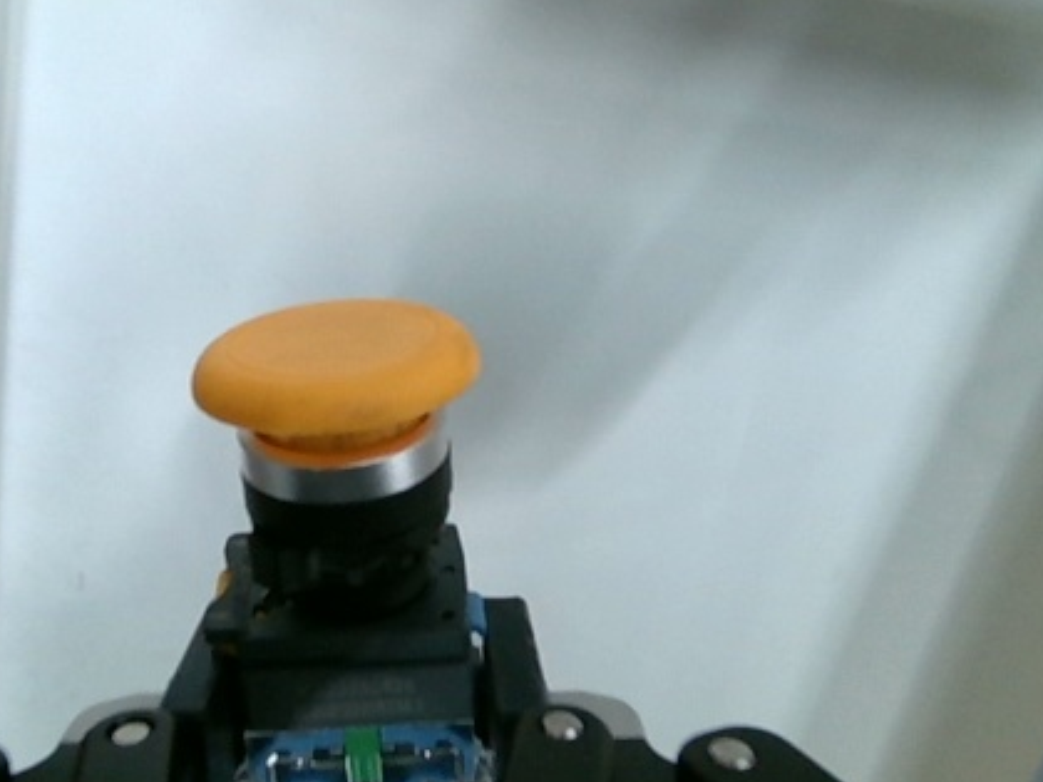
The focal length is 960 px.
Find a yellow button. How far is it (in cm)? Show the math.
Pixel: (329, 378)
Endpoints: (194, 378), (473, 378)
Size in pixels = 473 - 194 = 279 px
Physical size: about 3.9 cm
Distance = focal length * physical size / size in pixels = 960 * 3.9 / 279 = 13.4 cm
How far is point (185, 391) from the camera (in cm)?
18.8
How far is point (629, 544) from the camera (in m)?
0.212
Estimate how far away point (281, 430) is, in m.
0.126
